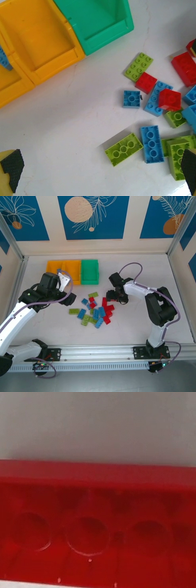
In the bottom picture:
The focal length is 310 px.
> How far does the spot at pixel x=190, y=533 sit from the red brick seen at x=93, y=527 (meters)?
~0.027 meters
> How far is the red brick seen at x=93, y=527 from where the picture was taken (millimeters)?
~89 millimeters
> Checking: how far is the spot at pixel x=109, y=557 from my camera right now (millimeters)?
~91 millimeters
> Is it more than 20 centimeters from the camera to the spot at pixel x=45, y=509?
no
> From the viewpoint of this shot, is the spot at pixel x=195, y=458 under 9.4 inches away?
yes
